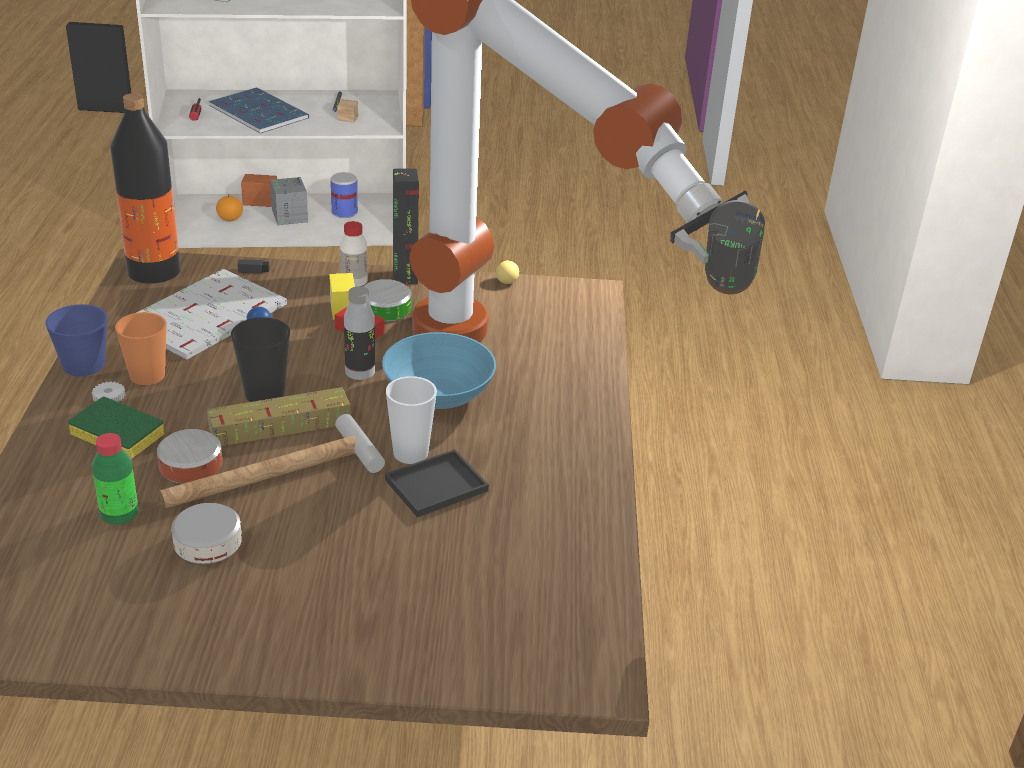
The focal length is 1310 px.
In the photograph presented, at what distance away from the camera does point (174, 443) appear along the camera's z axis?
1780mm

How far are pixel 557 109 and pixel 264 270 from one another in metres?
2.383

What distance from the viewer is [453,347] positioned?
200.6cm

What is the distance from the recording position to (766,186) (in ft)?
13.177

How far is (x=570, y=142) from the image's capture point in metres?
4.208

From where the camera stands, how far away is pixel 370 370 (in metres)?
1.987

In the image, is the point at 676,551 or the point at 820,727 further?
the point at 676,551

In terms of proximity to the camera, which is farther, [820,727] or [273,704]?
[820,727]

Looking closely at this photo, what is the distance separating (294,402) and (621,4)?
3883mm

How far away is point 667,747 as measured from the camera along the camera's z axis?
2.216m

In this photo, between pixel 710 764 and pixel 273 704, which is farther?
pixel 710 764

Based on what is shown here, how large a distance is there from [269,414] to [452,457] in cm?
26.5

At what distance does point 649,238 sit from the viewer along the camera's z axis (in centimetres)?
370.2

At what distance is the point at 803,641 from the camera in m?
2.437

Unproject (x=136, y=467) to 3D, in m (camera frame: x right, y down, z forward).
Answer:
(-0.513, 0.114, 1.789)

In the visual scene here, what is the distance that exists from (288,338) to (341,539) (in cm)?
34.3

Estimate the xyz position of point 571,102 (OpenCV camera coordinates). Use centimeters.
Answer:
(8.3, -39.4, 183.3)
